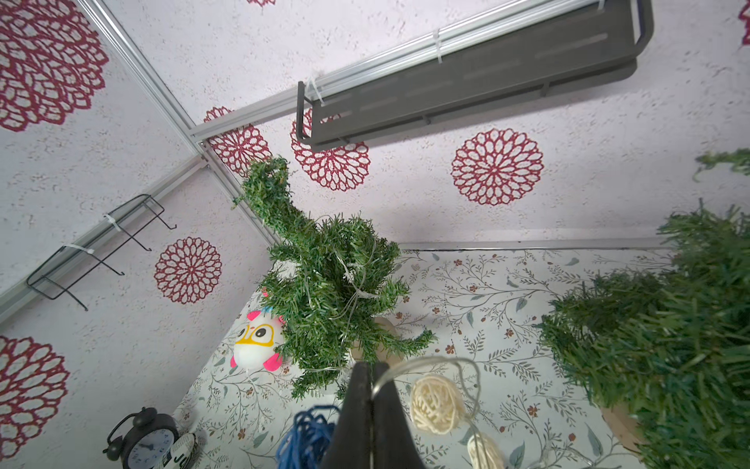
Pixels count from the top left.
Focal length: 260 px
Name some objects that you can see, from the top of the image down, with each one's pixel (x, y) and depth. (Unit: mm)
1. black metal shelf: [592, 45]; 315 mm
2. green artificial pine tree: [341, 281]; 381 mm
3. white owl toy: [254, 350]; 567 mm
4. black alarm clock: [152, 435]; 521 mm

